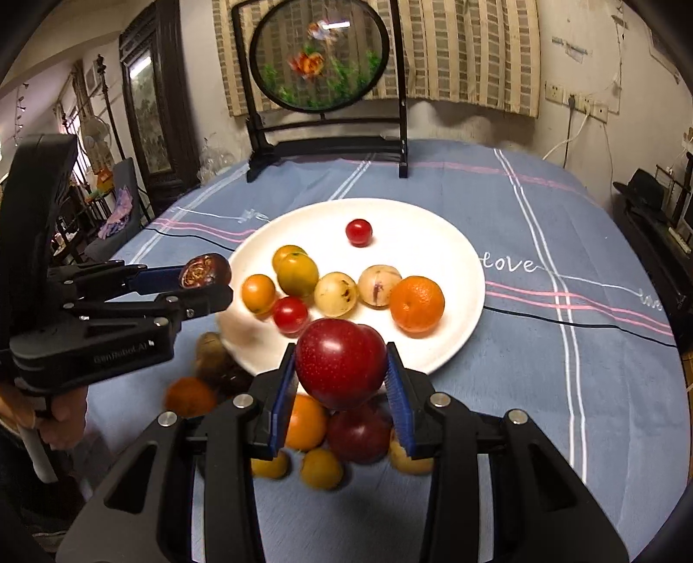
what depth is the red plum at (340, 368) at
9.2 cm
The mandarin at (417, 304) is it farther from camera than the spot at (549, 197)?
no
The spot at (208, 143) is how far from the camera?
137.1 cm
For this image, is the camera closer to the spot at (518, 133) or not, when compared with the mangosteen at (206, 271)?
no
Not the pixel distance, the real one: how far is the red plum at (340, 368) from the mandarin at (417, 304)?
11.6 cm
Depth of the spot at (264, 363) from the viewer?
19.4 cm
